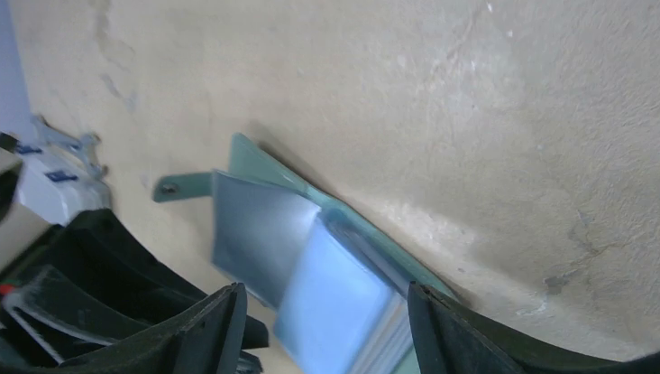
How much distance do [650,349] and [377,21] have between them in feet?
0.523

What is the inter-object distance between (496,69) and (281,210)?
0.426ft

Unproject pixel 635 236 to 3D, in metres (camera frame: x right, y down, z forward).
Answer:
(0.099, 0.016, 0.125)

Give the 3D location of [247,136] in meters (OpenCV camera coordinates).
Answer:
(-0.052, -0.031, 0.246)

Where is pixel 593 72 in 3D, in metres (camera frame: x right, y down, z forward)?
(0.084, -0.036, 0.124)

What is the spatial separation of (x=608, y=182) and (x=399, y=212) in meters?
0.082

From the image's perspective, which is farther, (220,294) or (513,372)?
(220,294)

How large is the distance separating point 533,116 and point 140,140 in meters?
0.319

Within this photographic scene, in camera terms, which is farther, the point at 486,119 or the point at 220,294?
the point at 486,119

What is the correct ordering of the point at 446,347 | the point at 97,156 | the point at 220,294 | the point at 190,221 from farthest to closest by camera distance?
the point at 97,156 → the point at 190,221 → the point at 220,294 → the point at 446,347

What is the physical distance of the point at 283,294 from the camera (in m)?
0.236

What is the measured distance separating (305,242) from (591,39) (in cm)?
15.4

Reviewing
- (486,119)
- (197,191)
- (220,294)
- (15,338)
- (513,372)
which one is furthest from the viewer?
(197,191)

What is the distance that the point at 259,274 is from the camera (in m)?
0.248

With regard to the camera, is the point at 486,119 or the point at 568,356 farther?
the point at 486,119

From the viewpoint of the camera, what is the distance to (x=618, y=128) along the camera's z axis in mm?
122

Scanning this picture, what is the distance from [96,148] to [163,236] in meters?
0.145

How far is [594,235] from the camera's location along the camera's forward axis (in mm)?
132

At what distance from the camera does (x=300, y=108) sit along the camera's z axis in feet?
0.693

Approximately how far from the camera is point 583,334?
0.141 m

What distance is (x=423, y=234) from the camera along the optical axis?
0.583 feet

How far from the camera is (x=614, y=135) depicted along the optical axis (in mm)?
123

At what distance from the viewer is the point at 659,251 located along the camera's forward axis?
0.398 ft
